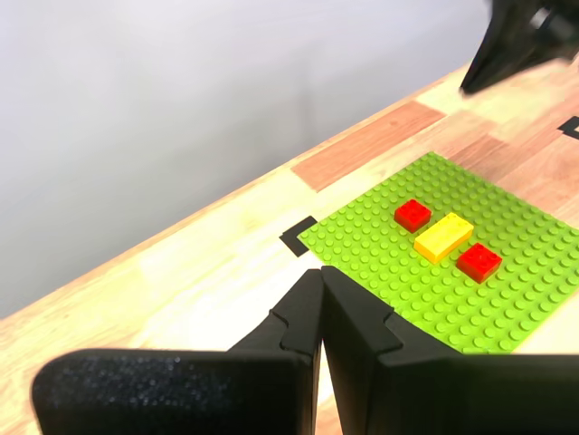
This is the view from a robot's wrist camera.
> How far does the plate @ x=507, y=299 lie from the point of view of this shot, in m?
0.372 meters
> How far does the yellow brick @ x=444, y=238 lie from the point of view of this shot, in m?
0.414 meters
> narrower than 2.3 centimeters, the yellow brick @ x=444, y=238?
No
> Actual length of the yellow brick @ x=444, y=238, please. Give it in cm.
7.0 centimeters
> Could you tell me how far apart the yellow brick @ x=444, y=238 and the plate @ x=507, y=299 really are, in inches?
3.5 inches
